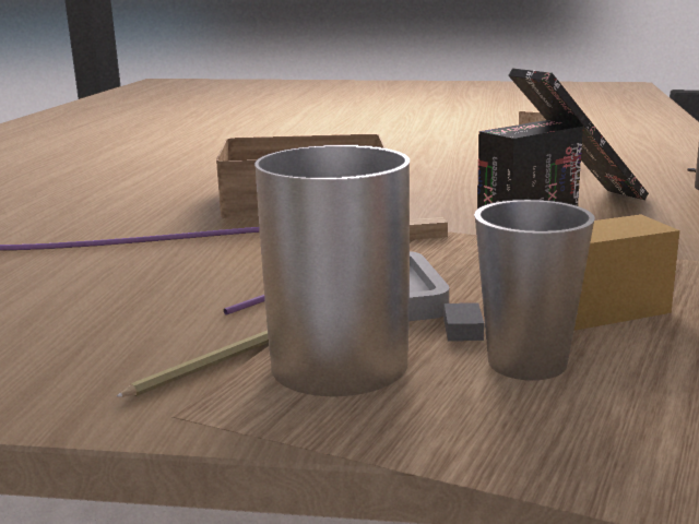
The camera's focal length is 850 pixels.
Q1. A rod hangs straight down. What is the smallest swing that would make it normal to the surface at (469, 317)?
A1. 0 degrees

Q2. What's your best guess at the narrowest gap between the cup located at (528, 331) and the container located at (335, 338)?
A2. 1.4 inches

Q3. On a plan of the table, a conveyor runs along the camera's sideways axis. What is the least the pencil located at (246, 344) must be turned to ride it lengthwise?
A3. 45 degrees

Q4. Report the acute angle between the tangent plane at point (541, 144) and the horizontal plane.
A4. 90 degrees

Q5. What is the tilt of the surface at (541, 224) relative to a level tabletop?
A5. 83 degrees

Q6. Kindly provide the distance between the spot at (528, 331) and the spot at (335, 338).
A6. 4.1 inches

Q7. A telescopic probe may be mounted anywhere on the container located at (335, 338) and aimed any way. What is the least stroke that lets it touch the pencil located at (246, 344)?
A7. 0.5 inches

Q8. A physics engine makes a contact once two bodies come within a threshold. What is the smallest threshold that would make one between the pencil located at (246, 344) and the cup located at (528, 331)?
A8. 4.7 inches

